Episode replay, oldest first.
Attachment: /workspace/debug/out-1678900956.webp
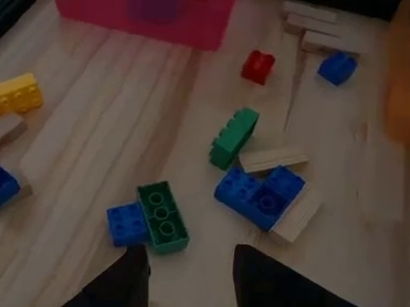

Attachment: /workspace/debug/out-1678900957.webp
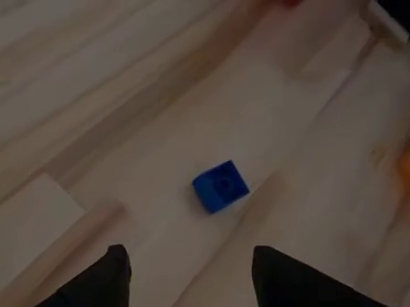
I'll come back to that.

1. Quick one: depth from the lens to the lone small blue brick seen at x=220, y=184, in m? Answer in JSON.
{"estimate_m": 0.288}
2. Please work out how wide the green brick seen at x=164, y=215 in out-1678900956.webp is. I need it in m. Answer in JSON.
{"estimate_m": 0.031}
